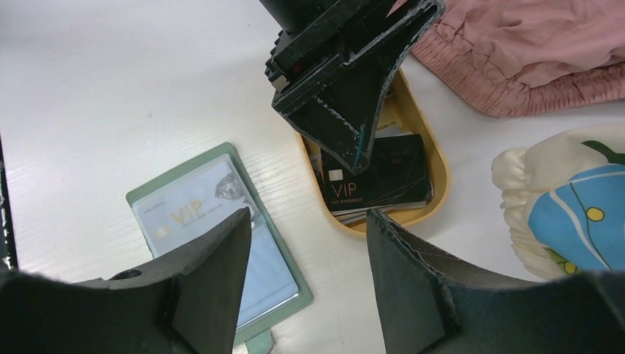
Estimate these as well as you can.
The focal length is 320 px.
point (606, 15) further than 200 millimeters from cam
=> yes
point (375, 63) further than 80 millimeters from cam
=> yes
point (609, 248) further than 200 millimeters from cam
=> no
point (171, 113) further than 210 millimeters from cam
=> yes
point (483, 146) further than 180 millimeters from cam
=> yes
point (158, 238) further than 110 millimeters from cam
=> yes
